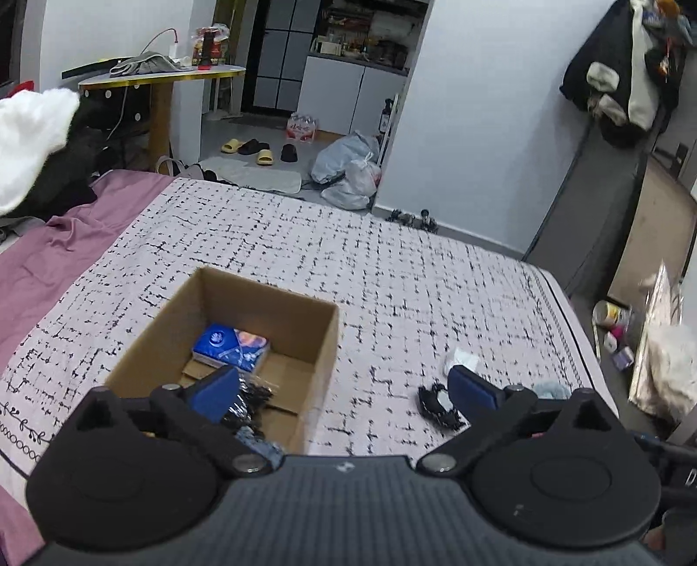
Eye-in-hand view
Please report the distance between the lens and point [241, 145]. [m]
=> 2.05
Please identify which of point [316, 105] and point [512, 277] is nearest the camera.
=> point [512, 277]
At what distance from the camera does point [489, 217] appear? [m]
=> 1.57
For my depth test, please say which of point [372, 40] and point [512, 119] is the farther object.
=> point [372, 40]
In the actual world, point [512, 119] is how far from point [489, 217]? [m]
=> 0.54
How far does point [322, 262] lie from the point of view of this shot? [m]
=> 0.53
